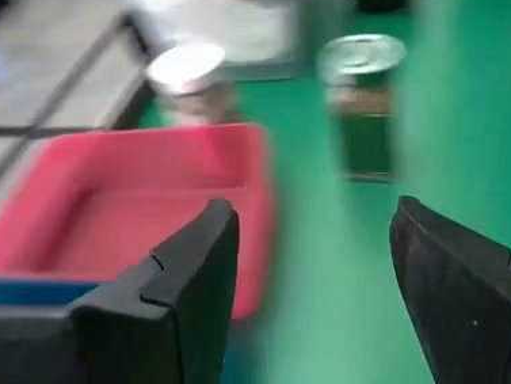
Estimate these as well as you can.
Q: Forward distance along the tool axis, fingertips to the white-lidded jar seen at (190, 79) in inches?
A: Close to 8.2 inches.
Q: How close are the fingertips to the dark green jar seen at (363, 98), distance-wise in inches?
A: That's about 7.5 inches.
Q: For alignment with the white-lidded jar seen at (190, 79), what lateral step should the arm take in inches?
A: I'd say 2.7 inches left.
